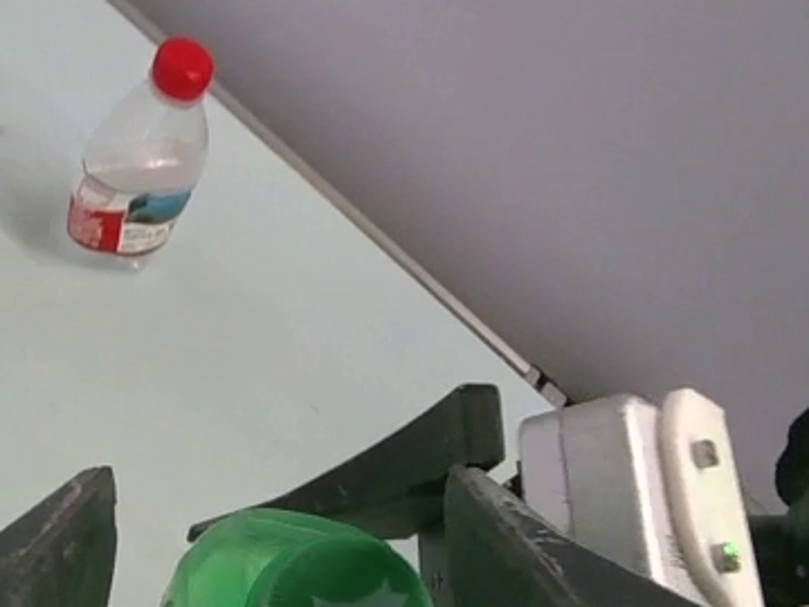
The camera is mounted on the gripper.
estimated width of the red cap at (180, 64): 31 mm
